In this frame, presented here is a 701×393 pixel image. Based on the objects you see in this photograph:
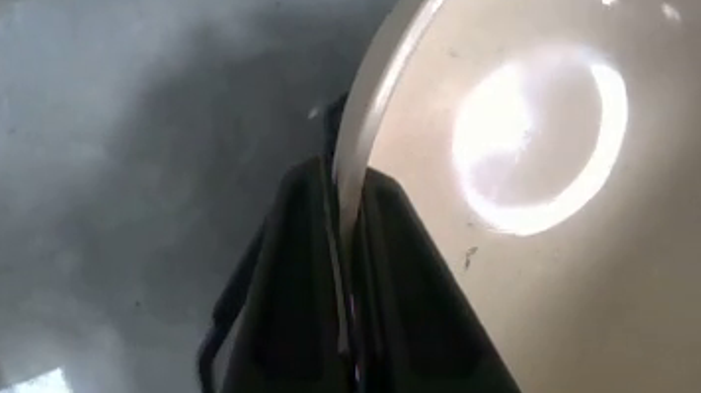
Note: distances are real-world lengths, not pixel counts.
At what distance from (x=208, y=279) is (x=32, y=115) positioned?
0.24m

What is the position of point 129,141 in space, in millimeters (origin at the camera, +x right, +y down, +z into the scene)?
(-222, -55, 631)

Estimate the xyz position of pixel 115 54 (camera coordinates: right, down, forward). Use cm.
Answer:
(-22.5, -13.6, 60.4)

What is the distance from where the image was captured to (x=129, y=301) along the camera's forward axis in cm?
67.2

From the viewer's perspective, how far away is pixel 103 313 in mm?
669

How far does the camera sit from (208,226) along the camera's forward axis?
2.197 feet

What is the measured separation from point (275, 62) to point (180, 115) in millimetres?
108

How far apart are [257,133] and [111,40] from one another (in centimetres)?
16.6

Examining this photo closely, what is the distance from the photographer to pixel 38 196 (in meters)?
0.63

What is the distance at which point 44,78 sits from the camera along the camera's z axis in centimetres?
59.5

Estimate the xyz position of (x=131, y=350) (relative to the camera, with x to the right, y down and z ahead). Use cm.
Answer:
(-24.1, 17.0, 68.5)

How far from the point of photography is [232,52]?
0.63m

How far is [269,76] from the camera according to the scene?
0.64 m

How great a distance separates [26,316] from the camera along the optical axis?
654 millimetres

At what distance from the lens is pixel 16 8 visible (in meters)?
0.56

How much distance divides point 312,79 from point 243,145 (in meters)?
0.10

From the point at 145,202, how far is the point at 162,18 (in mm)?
184

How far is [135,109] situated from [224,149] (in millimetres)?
96
